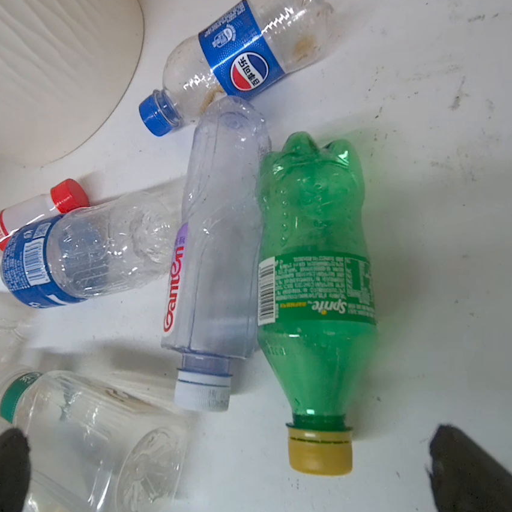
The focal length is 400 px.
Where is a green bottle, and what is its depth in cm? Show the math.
Pixel: (314, 290)
Edges: (259, 303), (373, 303)
Size in pixels = 373 − 259 = 114 px
Real size ≈ 5.5 cm
Distance from the camera = focal length × real size ÷ size in pixels = 400 × 5.5 ÷ 114 = 19.3 cm
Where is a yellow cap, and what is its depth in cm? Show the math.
Pixel: (319, 452)
Edges: (289, 449), (352, 454)
Size in pixels = √((352 − 289)² + (454 − 449)²) = 63 px
Real size ≈ 2.8 cm
Distance from the camera = focal length × real size ÷ size in pixels = 400 × 2.8 ÷ 63 = 17.8 cm
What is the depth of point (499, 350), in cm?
19.9
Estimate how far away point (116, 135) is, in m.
0.379
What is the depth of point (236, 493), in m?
0.233
